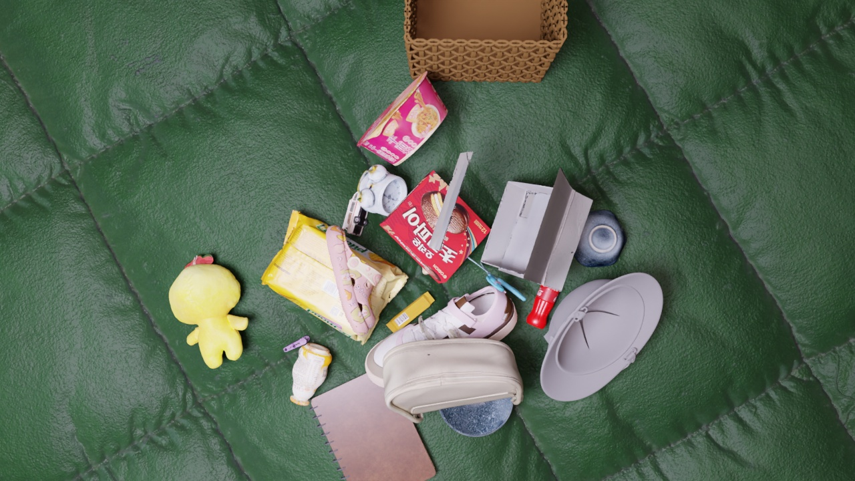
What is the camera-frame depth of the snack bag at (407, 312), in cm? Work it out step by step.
Edge pixels: (389, 329), (432, 296)
Real size across the view ~ 10.1 cm
Size in the image = sqrt((432 - 389)**2 + (329 - 296)**2) = 54 px
Focal length ~ 610 px
Distance = focal length * real size / size in the image = 610 * 10.1 / 54 = 114.1 cm
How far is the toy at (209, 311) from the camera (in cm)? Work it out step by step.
Edge pixels: (189, 263), (235, 360)
Real size across the view ~ 19.8 cm
Size in the image = sqrt((235 - 189)**2 + (360 - 263)**2) = 107 px
Distance = focal length * real size / size in the image = 610 * 19.8 / 107 = 112.9 cm
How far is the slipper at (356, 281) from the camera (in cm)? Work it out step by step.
Edge pixels: (335, 225), (363, 336)
Real size across the view ~ 19.6 cm
Size in the image = sqrt((363 - 335)**2 + (336 - 225)**2) = 114 px
Distance = focal length * real size / size in the image = 610 * 19.6 / 114 = 104.9 cm
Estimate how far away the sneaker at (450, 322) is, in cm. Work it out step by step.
Edge pixels: (365, 362), (513, 304)
Real size across the view ~ 28.1 cm
Size in the image = sqrt((513 - 365)**2 + (362 - 304)**2) = 159 px
Distance = focal length * real size / size in the image = 610 * 28.1 / 159 = 107.8 cm
